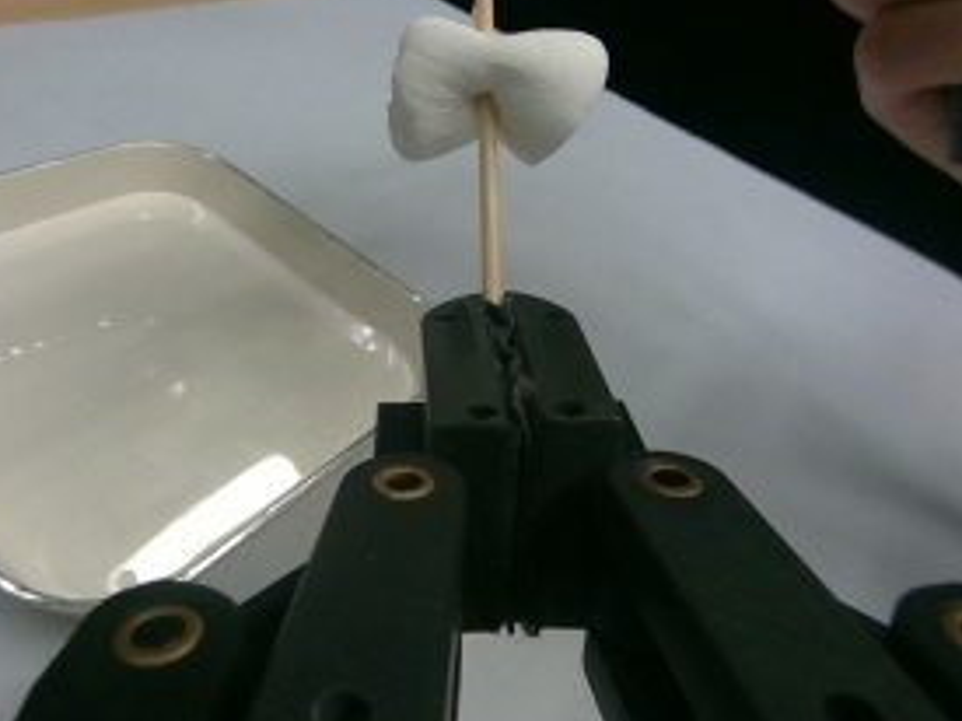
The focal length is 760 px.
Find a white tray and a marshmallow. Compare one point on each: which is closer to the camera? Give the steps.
White tray: at (103, 344), depth ~ 22.6 cm
Marshmallow: at (540, 68), depth ~ 14.0 cm
Compare the depths: 14.0 < 22.6
Closer to the camera: marshmallow
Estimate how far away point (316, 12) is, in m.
0.48
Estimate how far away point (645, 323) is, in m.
0.32
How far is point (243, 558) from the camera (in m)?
0.19
